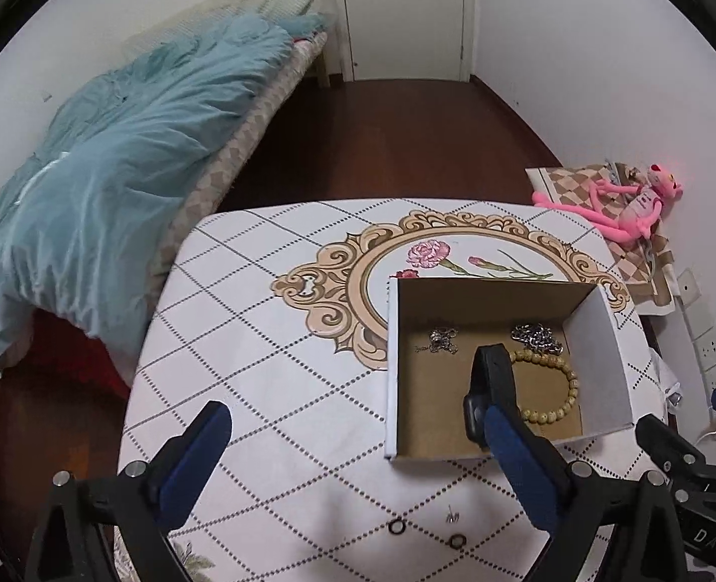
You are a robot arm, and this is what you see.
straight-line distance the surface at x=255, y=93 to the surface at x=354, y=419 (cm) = 75.4
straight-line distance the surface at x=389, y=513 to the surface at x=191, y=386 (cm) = 20.9
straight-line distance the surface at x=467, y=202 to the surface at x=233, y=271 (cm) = 29.3
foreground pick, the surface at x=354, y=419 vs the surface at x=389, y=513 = surface at x=389, y=513
